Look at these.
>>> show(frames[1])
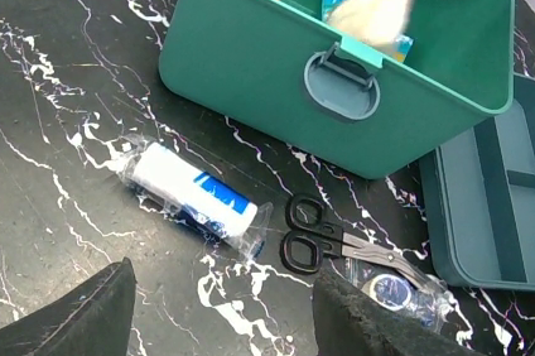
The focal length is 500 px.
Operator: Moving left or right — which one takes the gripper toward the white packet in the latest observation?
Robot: right
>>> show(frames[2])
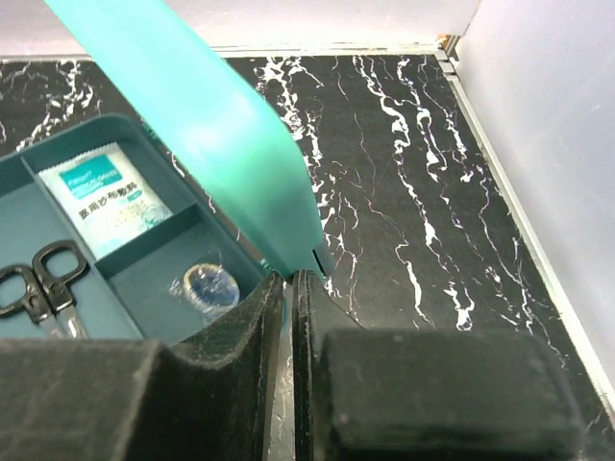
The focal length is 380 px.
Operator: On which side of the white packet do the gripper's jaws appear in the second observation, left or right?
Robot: right
